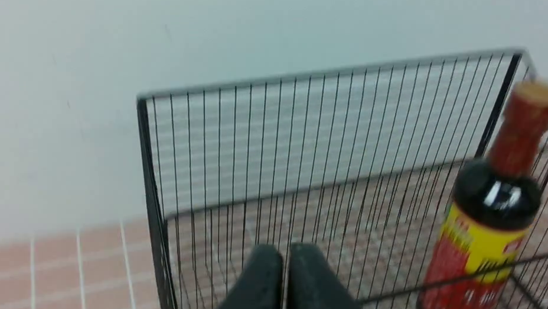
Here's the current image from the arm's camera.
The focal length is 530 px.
[INFO] estimated 3D distance, the spot at pixel (424,293) to the spot at pixel (245,174): 242mm.
[INFO] depth reading for the spot at pixel (11,44): 445mm.
[INFO] camera-to-spot at pixel (536,92) distance: 351mm.
[INFO] straight-line distance the spot at pixel (536,92) to the spot at pixel (414,92): 291mm.
[INFO] distance between the spot at pixel (9,222) and the spot at pixel (11,44): 214mm.
[INFO] the spot at pixel (253,99) depth estimate: 566mm.
[INFO] the spot at pixel (414,92) depth from viewpoint: 639mm.
